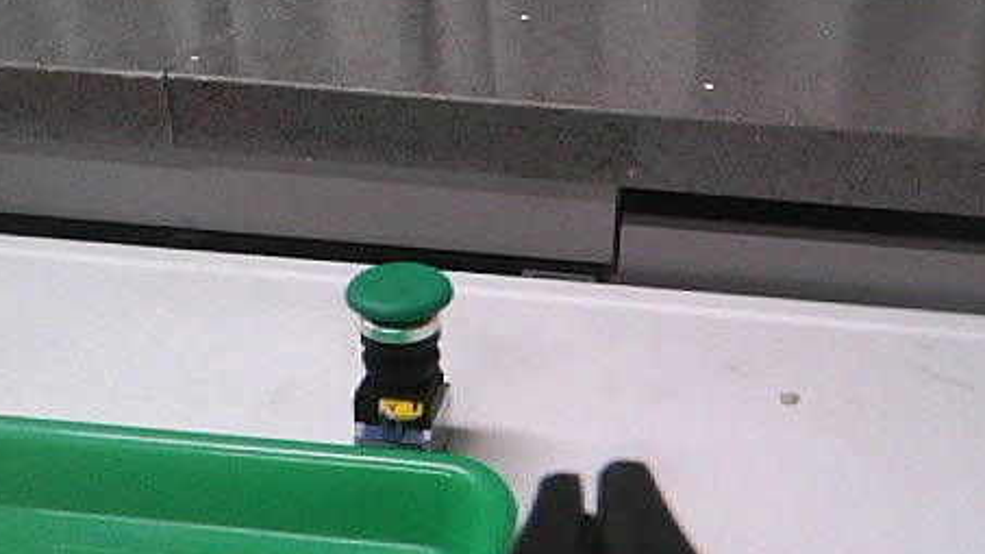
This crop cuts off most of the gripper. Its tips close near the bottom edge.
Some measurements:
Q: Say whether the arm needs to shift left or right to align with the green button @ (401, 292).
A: Left
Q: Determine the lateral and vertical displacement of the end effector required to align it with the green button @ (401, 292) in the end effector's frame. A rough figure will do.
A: Left by 71 mm, down by 75 mm
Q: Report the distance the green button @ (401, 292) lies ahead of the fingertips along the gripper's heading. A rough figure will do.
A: 255 mm
